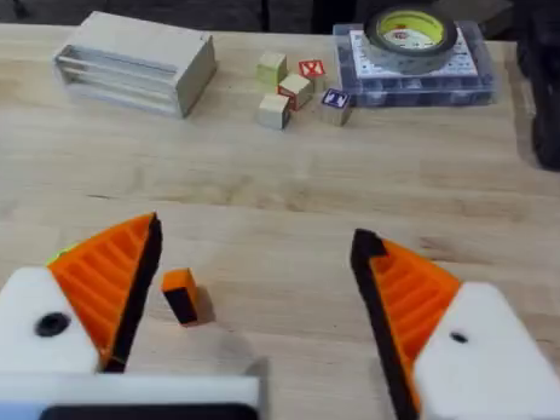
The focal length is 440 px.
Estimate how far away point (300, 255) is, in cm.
45.2
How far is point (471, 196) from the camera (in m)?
0.481
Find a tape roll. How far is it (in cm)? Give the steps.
Location: (410, 33)
Edge pixels: (368, 40), (456, 40)
Span in pixels = 456 − 368 = 88 px
Actual span ≈ 10.5 cm
Depth = focal length × actual span ÷ span in pixels = 440 × 10.5 ÷ 88 = 52.5 cm
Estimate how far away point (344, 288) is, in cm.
43.1
